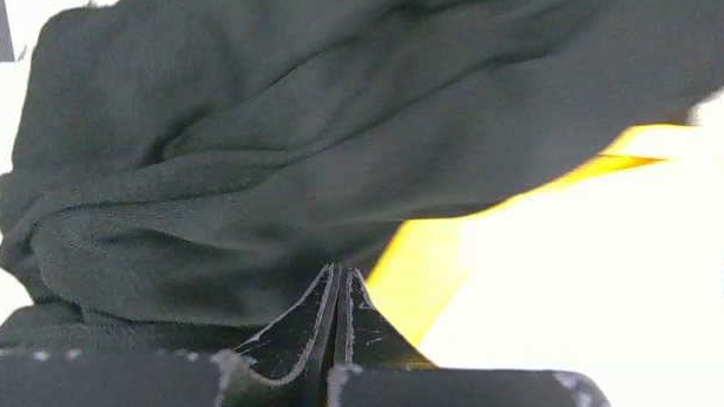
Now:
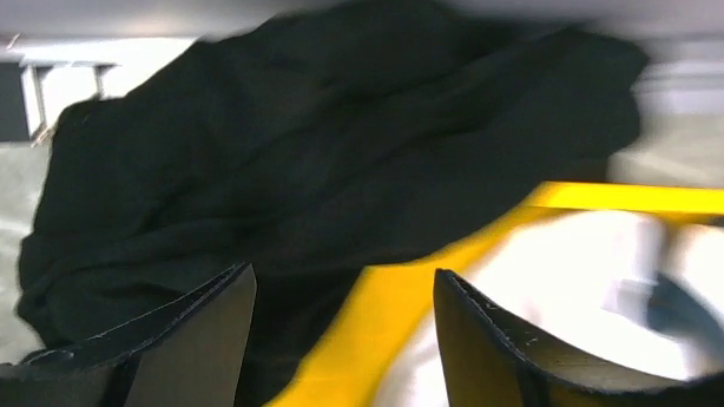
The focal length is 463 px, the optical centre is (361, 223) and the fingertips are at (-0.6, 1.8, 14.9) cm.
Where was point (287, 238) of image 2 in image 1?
[323, 180]
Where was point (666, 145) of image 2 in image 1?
out of view
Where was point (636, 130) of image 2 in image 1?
out of view
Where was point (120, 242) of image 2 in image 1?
[116, 177]
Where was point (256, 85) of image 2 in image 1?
out of view
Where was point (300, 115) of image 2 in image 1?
[343, 19]
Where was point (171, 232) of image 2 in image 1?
[180, 168]
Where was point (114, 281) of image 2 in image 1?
[111, 224]
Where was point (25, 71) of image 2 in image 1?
out of view
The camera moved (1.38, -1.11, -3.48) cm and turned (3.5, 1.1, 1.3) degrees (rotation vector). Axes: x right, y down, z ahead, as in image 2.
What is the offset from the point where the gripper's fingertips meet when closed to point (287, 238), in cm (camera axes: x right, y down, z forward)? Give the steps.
Same point in image 1: (323, 180)
Lens distortion: small
Corrected for the turn = (323, 180) rotated by (-3.5, -1.1, -1.3) degrees = (314, 209)
Parallax in y = 209 − 238 = -29 px
Pixels from centre = 209 − 223 = -14 px
Depth = (focal length × move down − pixels from centre × move ahead) / parallax = (463 × (-1.11) − (-14) × (-3.48)) / (-29) = (-513.93 − 48.72) / (-29) = -562.65 / (-29) = 19.4 cm
Right of the camera = (x − centre x) × depth / focal length = (287 − 361) × 19.4 / 463 = -3.1 cm
Down from the camera = (y − centre y) × depth / focal length = (238 − 223) × 19.4 / 463 = 0.6 cm
From the fingertips = (right, down, depth) − fingertips = (-3.1, 0.6, 19.4) − (-0.6, 1.8, 14.9) = (-2.5, -1.2, 4.5) cm
Between the fingers? no
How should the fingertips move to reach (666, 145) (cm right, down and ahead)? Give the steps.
Same point in image 1: out of view, so can't triangulate
Depth ≈ 29.3 cm
Right of the camera ≈ 19.6 cm
Down from the camera ≈ -5.0 cm
From the fingertips = (right, down, depth) − fingertips = (19.6, -5.0, 29.3) − (-0.6, 1.8, 14.9) = (20.2, -6.8, 14.4) cm
Between the fingers? no
